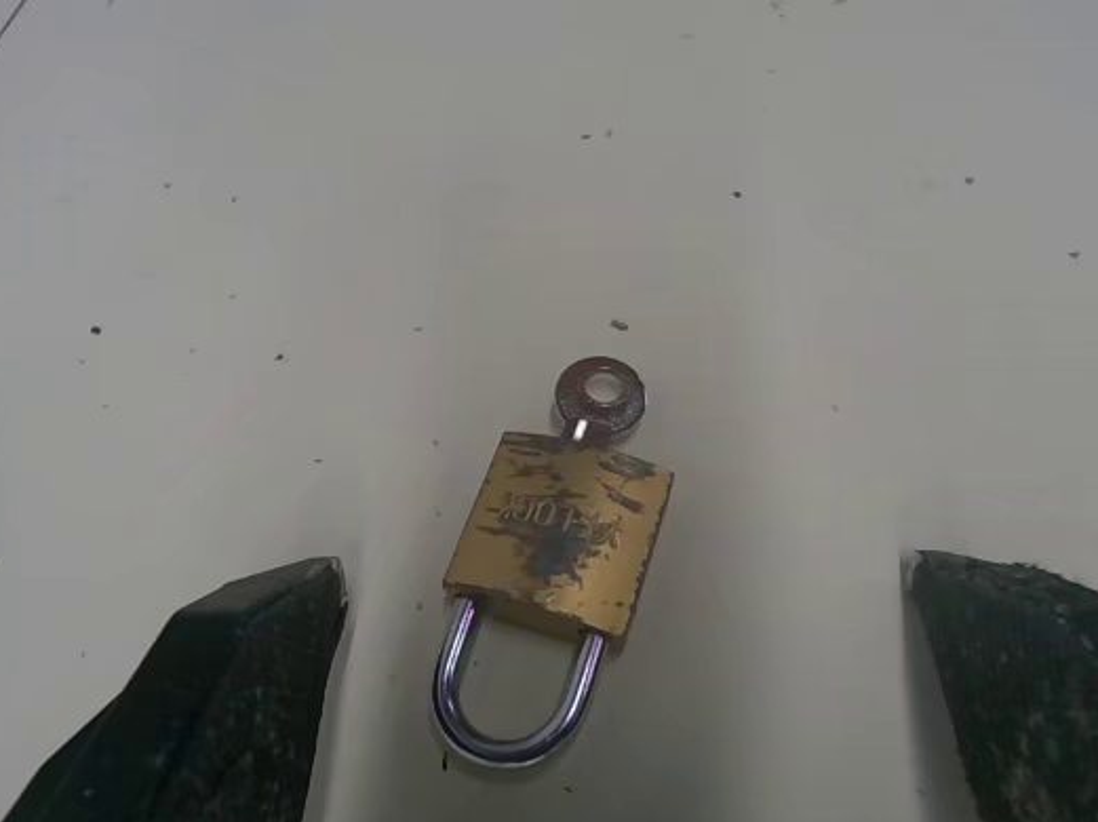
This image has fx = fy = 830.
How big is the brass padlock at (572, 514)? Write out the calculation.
True size: about 5.7 cm
Edge pixels: (472, 759), (632, 369)
Size in pixels = sqrt((632 - 472)^2 + (759 - 369)^2) = 422 px
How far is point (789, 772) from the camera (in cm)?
9.5
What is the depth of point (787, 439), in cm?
11.3
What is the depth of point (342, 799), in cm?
9.8
